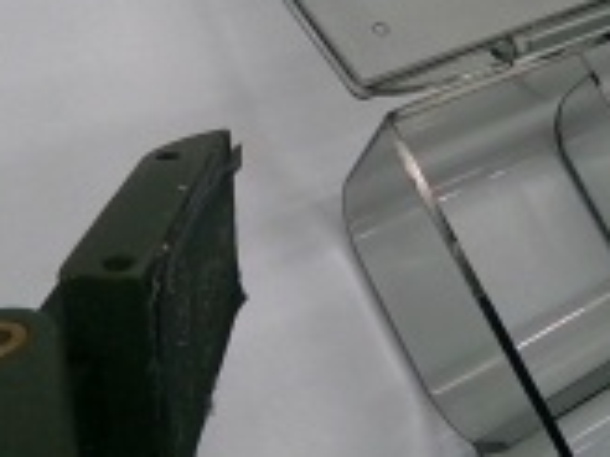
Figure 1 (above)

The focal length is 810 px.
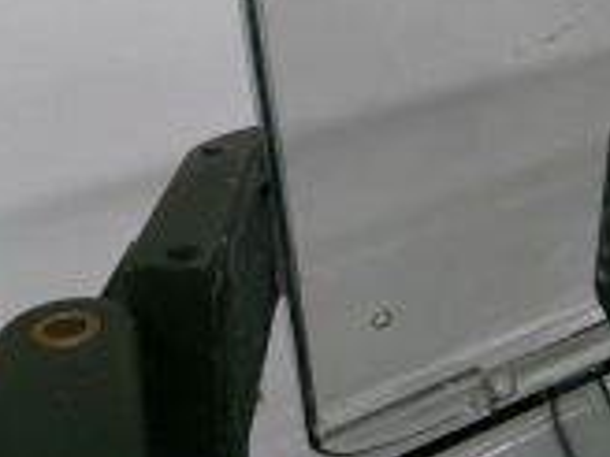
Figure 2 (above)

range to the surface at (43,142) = 17.3 centimetres
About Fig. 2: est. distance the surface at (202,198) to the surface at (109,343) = 2.2 centimetres
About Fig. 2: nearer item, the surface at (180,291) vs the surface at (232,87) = The surface at (180,291)
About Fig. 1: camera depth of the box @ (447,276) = 14.1 centimetres
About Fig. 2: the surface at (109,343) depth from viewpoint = 7.1 centimetres
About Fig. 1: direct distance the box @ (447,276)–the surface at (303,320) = 4.3 centimetres
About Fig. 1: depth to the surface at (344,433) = 16.8 centimetres
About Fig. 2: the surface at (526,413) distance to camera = 17.6 centimetres
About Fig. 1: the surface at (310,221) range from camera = 18.0 centimetres
